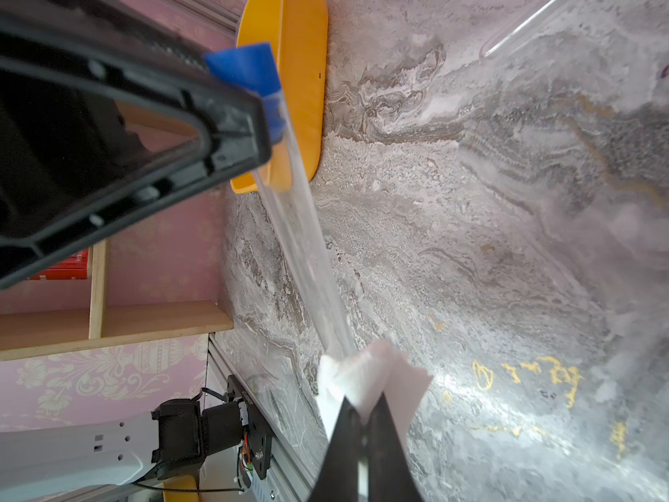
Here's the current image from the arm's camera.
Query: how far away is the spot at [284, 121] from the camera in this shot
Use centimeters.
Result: It's 7.8 cm away.
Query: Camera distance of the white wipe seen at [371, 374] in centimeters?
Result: Maybe 8.5 cm.
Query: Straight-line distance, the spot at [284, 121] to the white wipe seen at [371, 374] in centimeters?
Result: Just about 7.2 cm.
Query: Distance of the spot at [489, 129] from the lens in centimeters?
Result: Approximately 17.3 cm.
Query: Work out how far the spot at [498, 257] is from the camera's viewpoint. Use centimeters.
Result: 16.7 cm from the camera.
